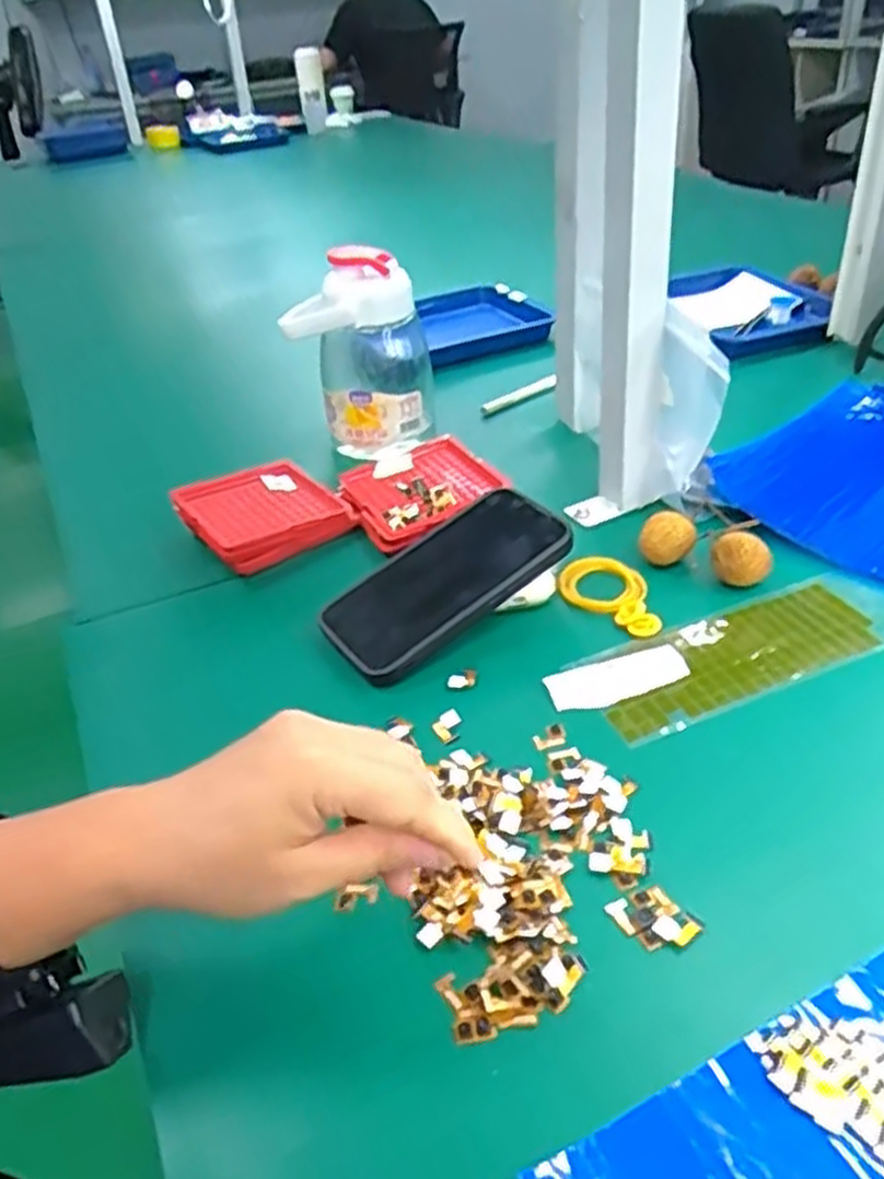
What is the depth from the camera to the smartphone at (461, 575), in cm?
54.5
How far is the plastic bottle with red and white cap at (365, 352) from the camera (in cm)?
70.4
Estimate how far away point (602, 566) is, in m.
0.566
